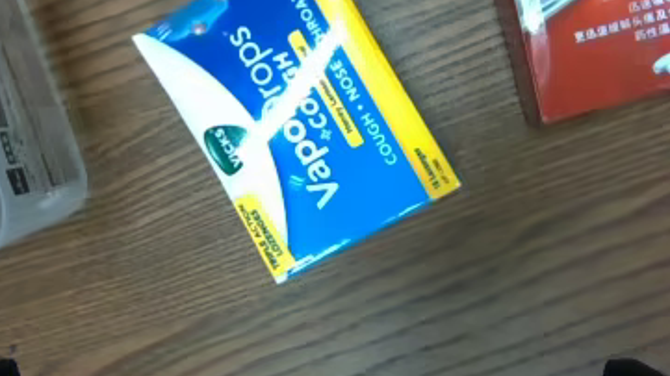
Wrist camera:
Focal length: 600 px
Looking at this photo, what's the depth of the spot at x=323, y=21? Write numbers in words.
Twenty-two centimetres.
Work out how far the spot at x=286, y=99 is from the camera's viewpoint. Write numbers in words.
Twenty-two centimetres.
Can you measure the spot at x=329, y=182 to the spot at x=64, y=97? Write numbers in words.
Thirteen centimetres.
